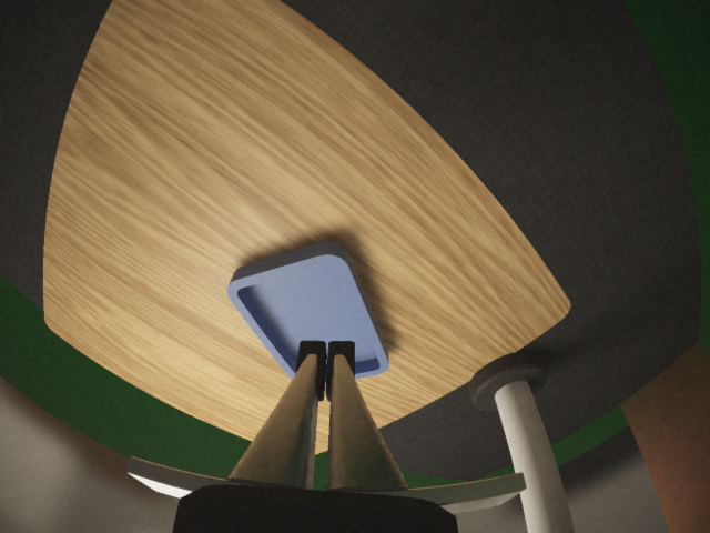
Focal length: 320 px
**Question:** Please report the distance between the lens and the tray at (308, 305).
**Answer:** about 240 mm

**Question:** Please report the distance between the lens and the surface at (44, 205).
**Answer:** about 181 mm

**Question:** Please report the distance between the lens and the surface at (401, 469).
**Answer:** about 485 mm

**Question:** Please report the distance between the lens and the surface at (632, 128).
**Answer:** about 153 mm

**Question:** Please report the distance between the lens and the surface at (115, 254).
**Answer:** about 213 mm

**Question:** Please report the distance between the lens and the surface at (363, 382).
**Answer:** about 307 mm

